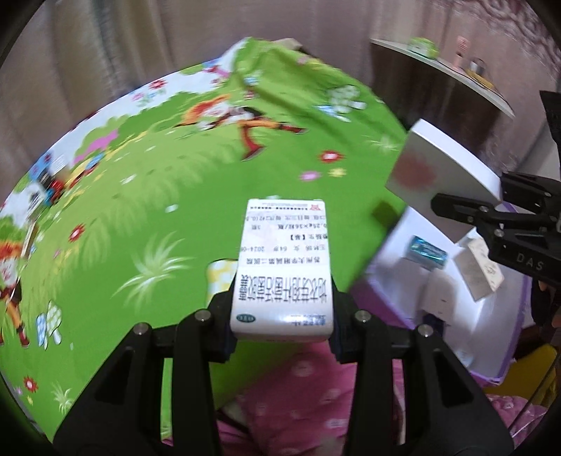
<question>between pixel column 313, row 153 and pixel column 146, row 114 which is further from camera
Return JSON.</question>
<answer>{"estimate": "pixel column 146, row 114"}</answer>
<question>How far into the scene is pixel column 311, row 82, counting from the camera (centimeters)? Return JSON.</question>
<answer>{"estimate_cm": 34.2}</answer>
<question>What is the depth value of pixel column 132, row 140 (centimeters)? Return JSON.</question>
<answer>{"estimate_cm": 34.2}</answer>
